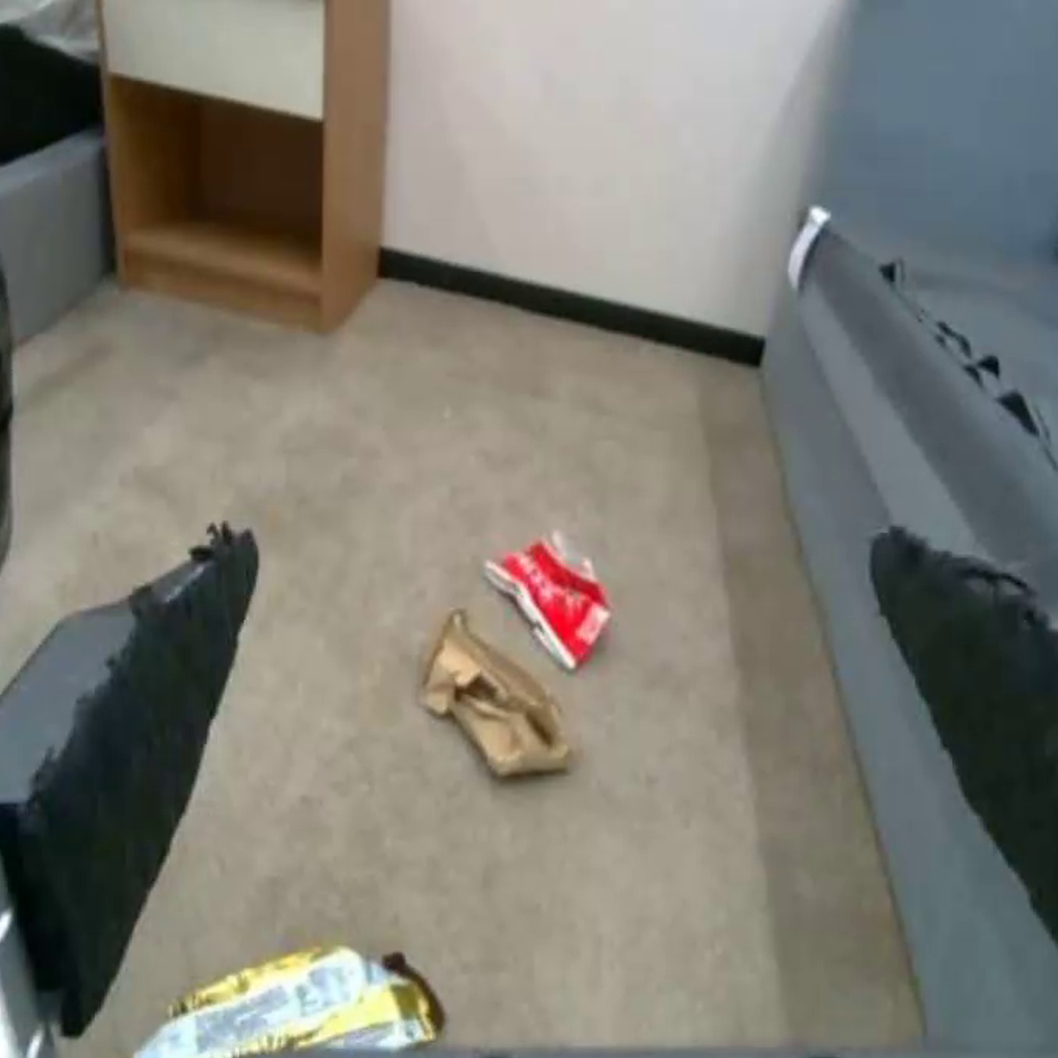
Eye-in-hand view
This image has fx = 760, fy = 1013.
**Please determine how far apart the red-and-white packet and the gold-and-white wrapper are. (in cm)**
About 46.0 cm apart.

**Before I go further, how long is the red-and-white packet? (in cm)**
I'd say 14.5 cm.

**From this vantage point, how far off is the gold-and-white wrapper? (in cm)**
I'd say 50.6 cm.

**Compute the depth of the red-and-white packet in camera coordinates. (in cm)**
Somewhere near 87.1 cm.

